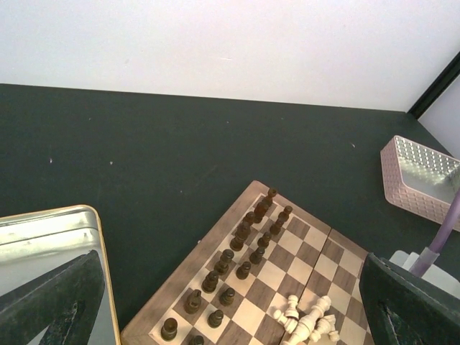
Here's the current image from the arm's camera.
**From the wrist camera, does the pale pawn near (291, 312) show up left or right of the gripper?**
right

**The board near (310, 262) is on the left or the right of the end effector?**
right

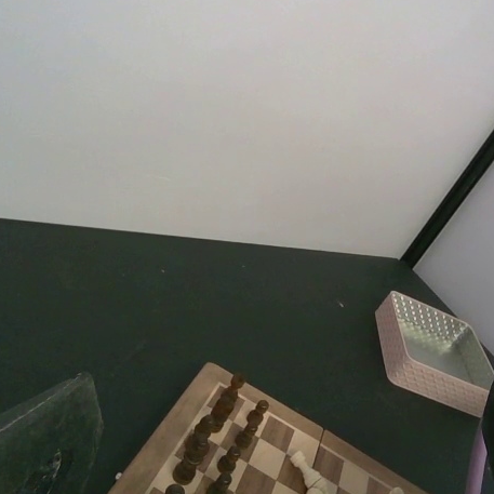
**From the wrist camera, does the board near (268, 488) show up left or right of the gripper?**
left

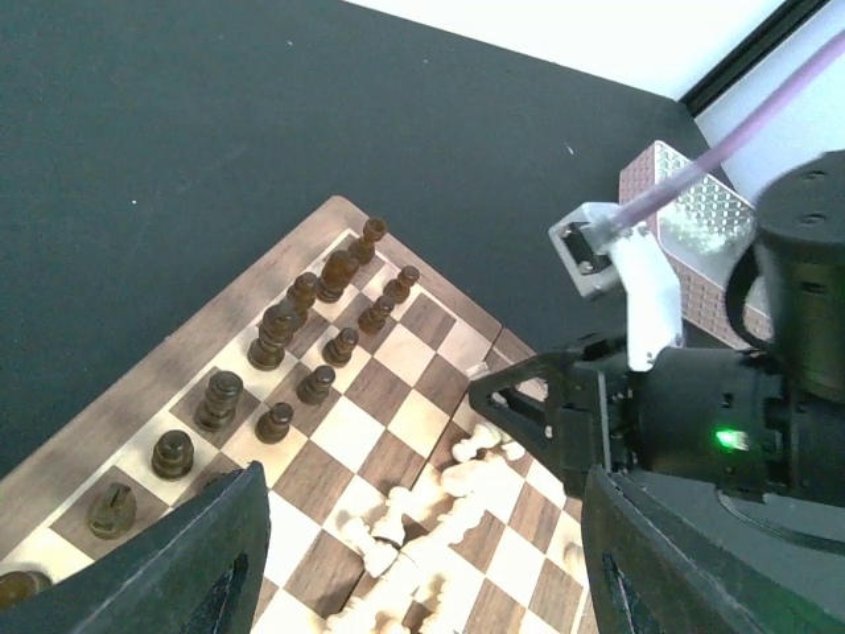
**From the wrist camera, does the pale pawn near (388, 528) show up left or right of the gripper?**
left

